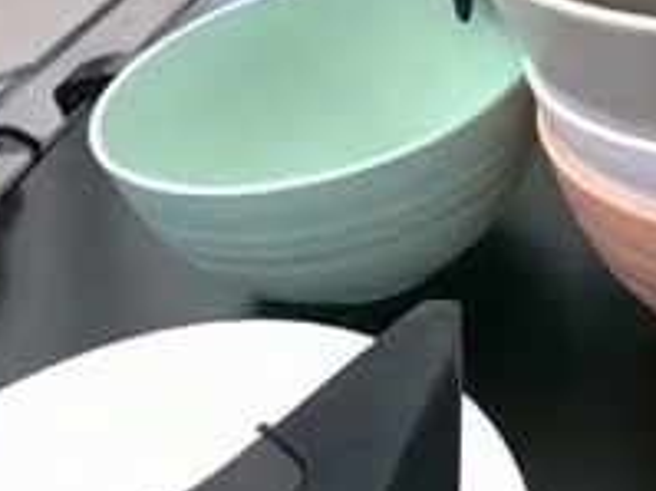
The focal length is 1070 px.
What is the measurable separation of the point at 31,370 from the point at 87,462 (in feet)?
0.320

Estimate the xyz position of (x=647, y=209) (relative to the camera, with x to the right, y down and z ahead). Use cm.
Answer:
(6.4, -0.7, 20.5)

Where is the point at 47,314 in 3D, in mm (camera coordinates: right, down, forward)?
(-85, 21, 347)

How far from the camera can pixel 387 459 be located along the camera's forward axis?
7.1cm

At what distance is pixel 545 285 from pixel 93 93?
260 mm

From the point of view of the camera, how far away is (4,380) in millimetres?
329

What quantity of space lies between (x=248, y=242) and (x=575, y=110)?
3.72 inches

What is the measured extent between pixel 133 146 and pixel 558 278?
12.9cm

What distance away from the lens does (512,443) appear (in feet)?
0.811

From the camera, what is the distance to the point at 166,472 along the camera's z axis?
240mm

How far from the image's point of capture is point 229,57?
1.145 feet

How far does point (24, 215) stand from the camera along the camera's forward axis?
15.61 inches

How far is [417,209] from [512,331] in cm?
4.2

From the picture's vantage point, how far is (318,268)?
0.276m

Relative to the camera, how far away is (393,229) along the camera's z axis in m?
0.266

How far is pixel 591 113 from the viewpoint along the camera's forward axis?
204 millimetres

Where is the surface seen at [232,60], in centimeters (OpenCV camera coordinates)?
(-3.0, -6.1, 34.9)
